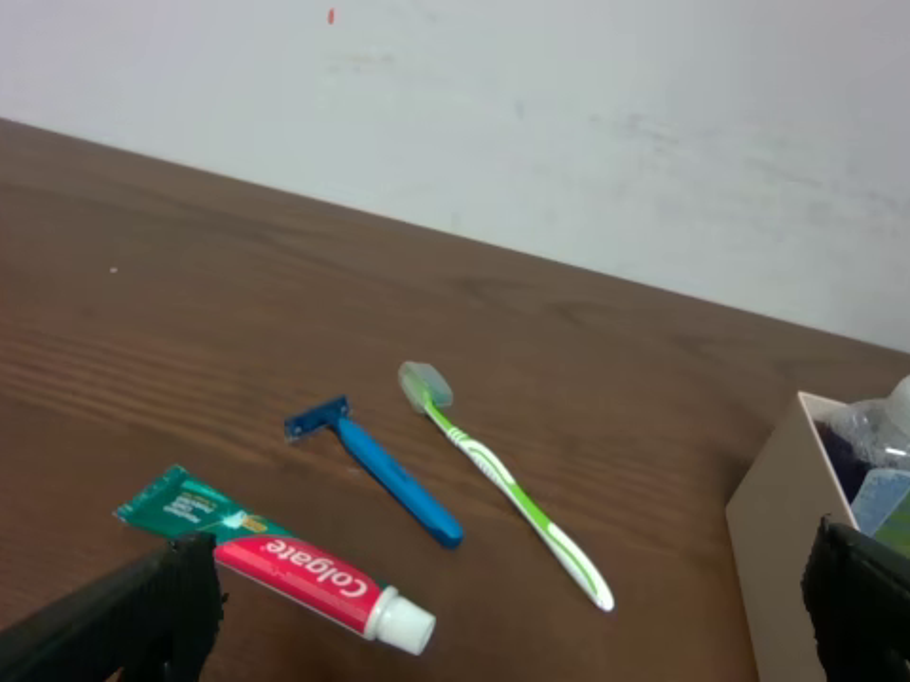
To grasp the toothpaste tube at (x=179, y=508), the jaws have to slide left.
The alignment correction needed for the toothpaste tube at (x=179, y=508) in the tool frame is 144 millimetres to the left and 114 millimetres down.
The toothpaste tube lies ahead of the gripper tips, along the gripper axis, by 141 millimetres.
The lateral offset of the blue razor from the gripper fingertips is 96 millimetres to the left.
